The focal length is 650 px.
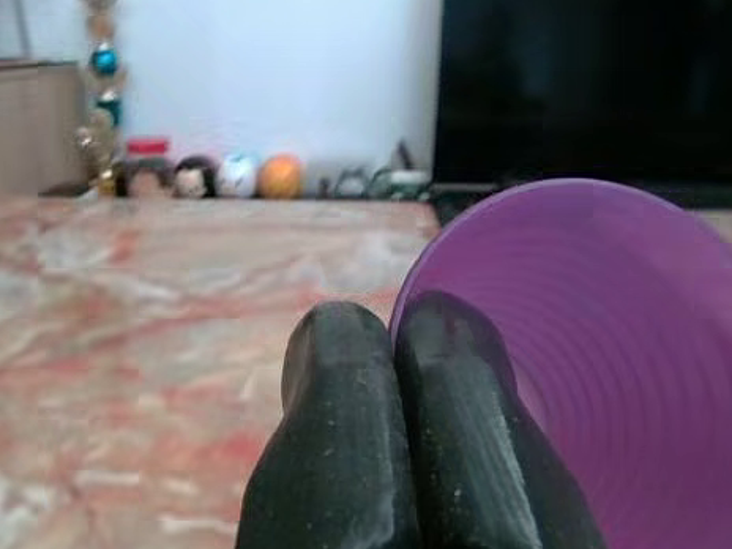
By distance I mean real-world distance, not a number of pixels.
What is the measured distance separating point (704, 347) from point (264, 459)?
0.293ft

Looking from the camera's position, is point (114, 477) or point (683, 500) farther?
point (114, 477)

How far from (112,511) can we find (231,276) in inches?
13.67

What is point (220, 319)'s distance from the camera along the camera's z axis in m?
0.56

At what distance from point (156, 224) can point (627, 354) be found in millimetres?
774

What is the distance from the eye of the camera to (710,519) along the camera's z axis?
0.349 feet

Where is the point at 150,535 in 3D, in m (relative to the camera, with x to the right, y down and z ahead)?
(-0.109, 0.131, 0.313)

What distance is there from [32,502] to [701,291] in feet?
1.13

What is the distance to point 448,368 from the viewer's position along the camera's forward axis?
74 millimetres

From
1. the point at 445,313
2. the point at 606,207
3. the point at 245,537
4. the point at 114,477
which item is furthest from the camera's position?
the point at 114,477

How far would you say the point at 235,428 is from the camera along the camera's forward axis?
40.3 cm

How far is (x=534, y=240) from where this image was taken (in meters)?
0.12

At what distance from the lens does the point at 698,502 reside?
0.11 metres

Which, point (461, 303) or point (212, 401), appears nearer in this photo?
point (461, 303)

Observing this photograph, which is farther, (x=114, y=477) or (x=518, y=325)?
(x=114, y=477)

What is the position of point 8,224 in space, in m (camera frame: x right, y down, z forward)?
(-0.470, -0.066, 0.820)

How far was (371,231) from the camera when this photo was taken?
82.5 centimetres

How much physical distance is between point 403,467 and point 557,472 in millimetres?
16

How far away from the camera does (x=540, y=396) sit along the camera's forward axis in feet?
0.49

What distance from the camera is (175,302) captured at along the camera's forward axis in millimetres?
593

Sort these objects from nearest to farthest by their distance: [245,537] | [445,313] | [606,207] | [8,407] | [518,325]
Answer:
[245,537], [445,313], [606,207], [518,325], [8,407]

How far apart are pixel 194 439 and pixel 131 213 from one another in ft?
1.85

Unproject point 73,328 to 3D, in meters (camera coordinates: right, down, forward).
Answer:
(-0.251, 0.046, 0.535)
